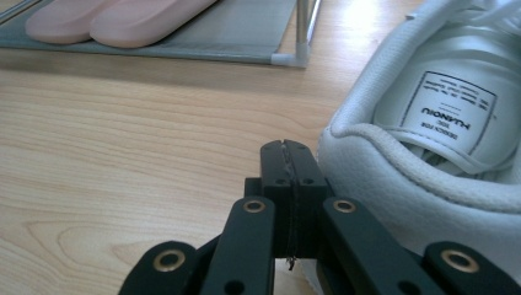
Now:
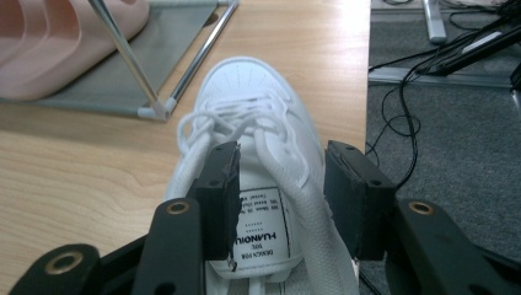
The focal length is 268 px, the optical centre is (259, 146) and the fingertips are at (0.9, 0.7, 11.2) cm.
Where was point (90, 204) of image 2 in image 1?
[249, 147]
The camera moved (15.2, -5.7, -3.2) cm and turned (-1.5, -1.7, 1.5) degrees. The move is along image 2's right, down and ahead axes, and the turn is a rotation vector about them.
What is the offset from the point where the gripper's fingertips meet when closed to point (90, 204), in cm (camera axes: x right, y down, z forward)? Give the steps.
Match in image 1: (249, 147)
Lens distortion: small
With the camera's turn undone = (249, 147) rotated by (1.5, 1.7, -1.5) degrees = (257, 140)
Disparity in x = 257 - 90 = 167 px
Pixels from centre = 257 - 259 = -2 px
Depth = (focal length · move right - pixels from centre · move ahead) / disparity = (268 · 15.2 - (-2) · (-3.2)) / 167 = (4073.6 - 6.4) / 167 = 4067.2 / 167 = 24.4 cm
Right of the camera ≈ -15.6 cm
Down from the camera ≈ 5.3 cm
Offset = (right, down, depth) - fingertips = (-15.6, 5.3, 24.4) - (0.9, 0.7, 11.2) = (-16.5, 4.6, 13.2) cm
Is that point where the fingertips would close? no
